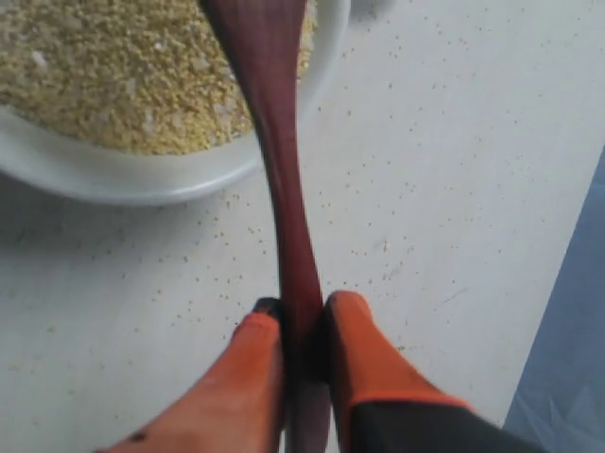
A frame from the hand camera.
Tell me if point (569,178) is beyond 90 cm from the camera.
No

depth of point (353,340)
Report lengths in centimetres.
About 9.3 cm

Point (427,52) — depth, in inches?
About 10.3 in

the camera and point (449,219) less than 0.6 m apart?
Yes

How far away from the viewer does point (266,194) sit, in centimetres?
About 22.4 cm

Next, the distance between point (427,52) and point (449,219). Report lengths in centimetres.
About 10.9 cm

